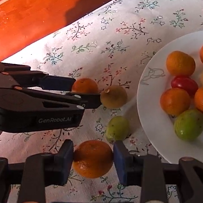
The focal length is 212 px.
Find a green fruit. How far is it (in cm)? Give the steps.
Pixel: (118, 129)
Endpoints: (105, 131), (130, 126)
Size in pixels = sqrt((130 - 105)^2 + (131 - 126)^2) = 25 px
True size ≈ 2.6 cm
Depth = focal length * true size / size in pixels = 212 * 2.6 / 25 = 22.0 cm
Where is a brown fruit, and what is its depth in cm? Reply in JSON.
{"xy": [114, 96], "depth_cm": 23.6}
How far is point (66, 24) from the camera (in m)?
0.424
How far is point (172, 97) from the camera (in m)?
0.195
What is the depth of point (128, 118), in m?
0.234
